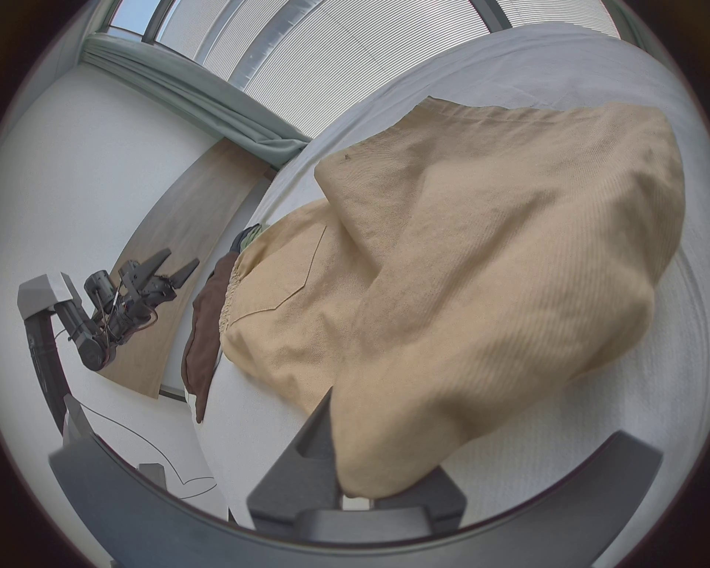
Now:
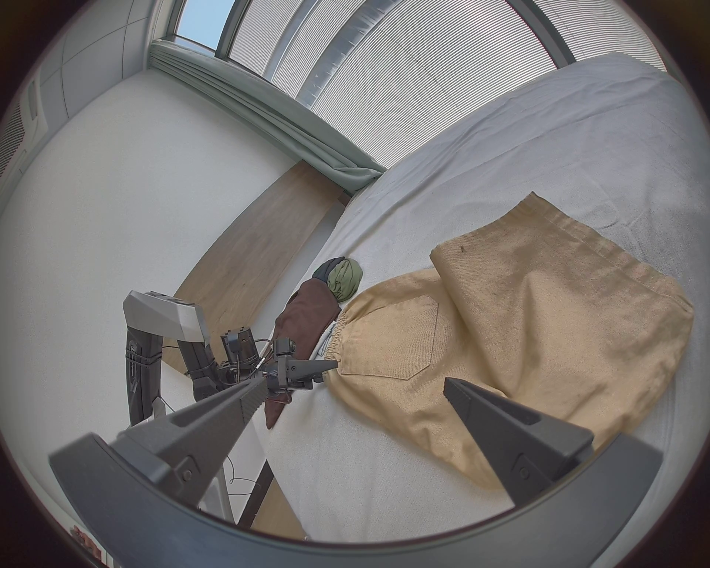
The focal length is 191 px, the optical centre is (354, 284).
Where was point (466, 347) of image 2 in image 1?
[355, 261]
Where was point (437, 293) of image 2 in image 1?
[327, 217]
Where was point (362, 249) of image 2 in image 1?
[276, 212]
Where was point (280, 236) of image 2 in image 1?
[202, 218]
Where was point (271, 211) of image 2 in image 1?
[191, 193]
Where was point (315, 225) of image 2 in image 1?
[240, 203]
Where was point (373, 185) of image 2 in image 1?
[299, 155]
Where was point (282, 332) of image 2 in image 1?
[200, 315]
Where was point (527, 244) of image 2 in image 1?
[422, 138]
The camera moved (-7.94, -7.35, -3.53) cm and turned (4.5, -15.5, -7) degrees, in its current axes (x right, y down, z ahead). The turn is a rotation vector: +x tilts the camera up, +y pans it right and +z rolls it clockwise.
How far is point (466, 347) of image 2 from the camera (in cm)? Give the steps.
In image 1: (355, 261)
Lens distortion: too large to triangulate
Depth ~ 18.2 cm
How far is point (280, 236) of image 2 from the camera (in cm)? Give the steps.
In image 1: (202, 218)
Lens distortion: too large to triangulate
Depth ~ 102.4 cm
